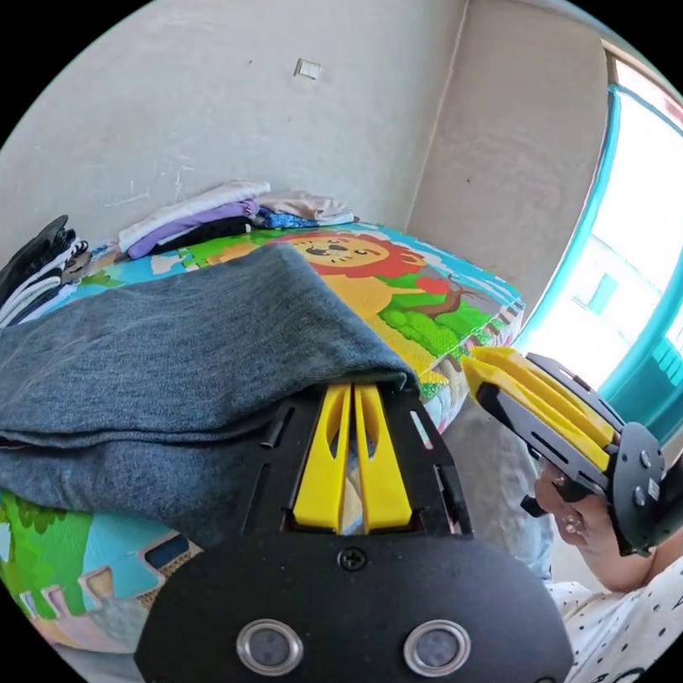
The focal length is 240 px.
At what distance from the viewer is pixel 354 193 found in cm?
132.7

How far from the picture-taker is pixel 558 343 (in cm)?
136.9

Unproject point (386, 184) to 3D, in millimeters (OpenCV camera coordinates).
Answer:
(285, -1081, 1428)

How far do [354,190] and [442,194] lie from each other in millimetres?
728

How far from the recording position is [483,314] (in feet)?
1.393

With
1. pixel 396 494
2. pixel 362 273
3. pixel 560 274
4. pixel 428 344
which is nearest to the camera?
pixel 396 494

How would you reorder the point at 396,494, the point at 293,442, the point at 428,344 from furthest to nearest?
the point at 428,344 > the point at 293,442 > the point at 396,494

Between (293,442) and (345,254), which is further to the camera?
(345,254)

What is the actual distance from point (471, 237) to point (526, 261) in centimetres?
43.4

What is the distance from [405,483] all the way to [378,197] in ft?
5.731

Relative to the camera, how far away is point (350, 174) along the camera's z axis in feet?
4.042

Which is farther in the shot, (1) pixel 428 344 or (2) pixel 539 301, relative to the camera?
(2) pixel 539 301

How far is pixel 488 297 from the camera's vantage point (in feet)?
1.668

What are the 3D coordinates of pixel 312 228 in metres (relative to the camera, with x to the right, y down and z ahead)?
(-0.113, -0.423, 0.840)

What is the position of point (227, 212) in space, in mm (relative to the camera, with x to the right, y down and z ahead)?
(-360, -414, 653)

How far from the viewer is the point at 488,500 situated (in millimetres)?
267

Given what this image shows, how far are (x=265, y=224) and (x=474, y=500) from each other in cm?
95.6

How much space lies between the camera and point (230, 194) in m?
0.659

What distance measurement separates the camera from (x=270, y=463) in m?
0.072

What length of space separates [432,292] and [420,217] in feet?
5.318

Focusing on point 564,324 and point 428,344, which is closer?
point 428,344

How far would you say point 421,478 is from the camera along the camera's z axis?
64 millimetres

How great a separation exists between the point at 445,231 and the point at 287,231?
139.0 centimetres
